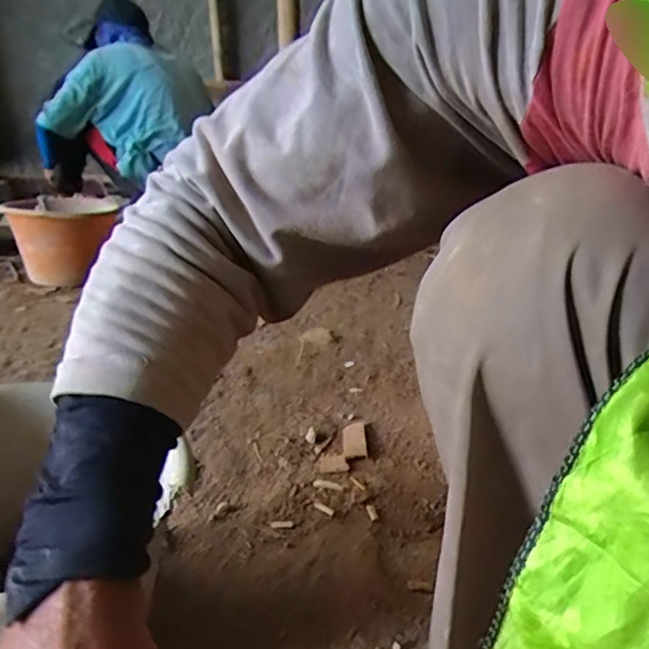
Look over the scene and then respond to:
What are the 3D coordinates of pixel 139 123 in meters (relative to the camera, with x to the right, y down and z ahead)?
(-0.562, -0.608, 1.695)

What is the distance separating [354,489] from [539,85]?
2.050 ft

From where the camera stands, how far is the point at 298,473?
30.65 inches

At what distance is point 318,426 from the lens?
882 mm

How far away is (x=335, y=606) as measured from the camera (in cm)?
57.3

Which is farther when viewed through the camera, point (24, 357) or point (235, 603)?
point (24, 357)

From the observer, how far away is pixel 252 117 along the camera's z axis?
296mm

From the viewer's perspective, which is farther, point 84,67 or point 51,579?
point 84,67

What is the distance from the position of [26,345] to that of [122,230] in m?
0.84

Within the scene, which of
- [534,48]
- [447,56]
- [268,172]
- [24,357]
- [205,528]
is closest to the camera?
[534,48]

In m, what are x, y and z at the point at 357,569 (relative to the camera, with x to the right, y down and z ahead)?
(0.037, 0.271, 0.619)

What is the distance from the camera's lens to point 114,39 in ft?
5.89

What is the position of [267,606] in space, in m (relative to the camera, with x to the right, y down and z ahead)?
(-0.057, 0.285, 0.564)

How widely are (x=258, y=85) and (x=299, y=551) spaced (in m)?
0.52

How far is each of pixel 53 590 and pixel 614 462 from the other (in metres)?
0.20

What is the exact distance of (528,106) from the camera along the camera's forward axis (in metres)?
0.23

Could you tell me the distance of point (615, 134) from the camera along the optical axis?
209mm

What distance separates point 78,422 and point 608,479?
0.710ft

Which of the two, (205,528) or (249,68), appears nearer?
(205,528)

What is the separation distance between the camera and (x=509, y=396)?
222 millimetres

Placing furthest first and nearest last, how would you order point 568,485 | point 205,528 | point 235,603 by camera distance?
point 205,528, point 235,603, point 568,485

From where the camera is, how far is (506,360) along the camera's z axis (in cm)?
21.6

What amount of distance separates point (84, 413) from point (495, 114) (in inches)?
8.91
